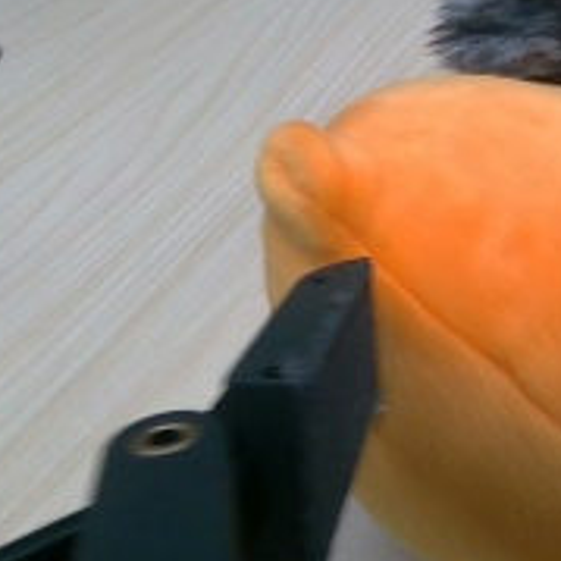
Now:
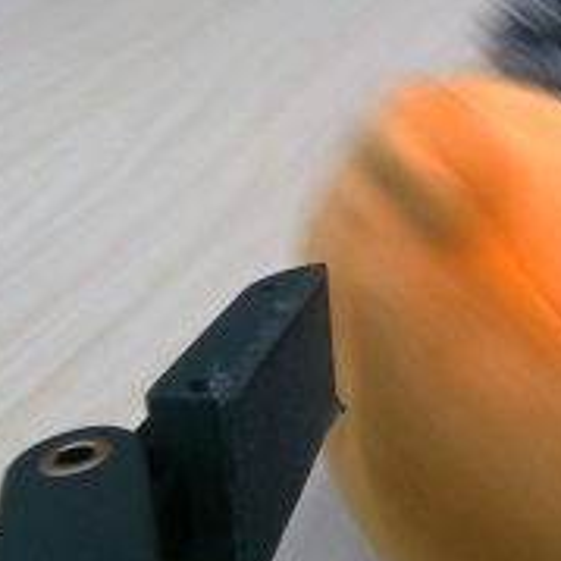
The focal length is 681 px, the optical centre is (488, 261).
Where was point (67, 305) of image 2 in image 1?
[112, 276]
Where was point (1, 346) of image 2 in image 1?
[55, 317]
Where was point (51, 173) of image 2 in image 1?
[78, 159]
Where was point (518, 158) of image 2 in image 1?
moved
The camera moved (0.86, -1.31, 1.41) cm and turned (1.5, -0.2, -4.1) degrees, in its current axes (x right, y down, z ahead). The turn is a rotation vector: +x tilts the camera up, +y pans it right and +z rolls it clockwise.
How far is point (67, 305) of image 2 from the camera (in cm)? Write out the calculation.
In image 1: (112, 276)
Lens distortion: small
Corrected for the turn = (112, 276) rotated by (-1.5, 0.2, 4.1) degrees = (114, 267)
Disparity in x = 114 - 67 = 47 px
Pixels from centre = 114 - 488 = -374 px
Depth = (focal length · move right - pixels from centre · move ahead) / disparity = (681 · 0.86 - (-374) · 1.41) / 47 = (585.66 - (-527.34)) / 47 = 1113 / 47 = 23.7 cm
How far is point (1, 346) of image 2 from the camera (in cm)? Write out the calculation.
In image 1: (55, 317)
Lens distortion: too large to triangulate
Depth ≈ 22.1 cm
